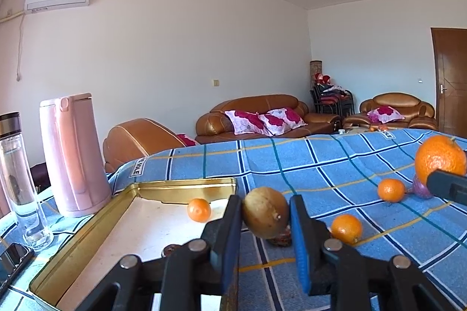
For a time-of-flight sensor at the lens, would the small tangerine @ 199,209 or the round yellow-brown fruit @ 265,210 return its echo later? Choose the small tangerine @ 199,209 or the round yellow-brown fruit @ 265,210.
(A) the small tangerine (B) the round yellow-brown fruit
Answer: A
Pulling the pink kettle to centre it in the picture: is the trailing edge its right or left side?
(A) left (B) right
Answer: A
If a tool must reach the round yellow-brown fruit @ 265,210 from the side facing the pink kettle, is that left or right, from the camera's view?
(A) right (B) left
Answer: B
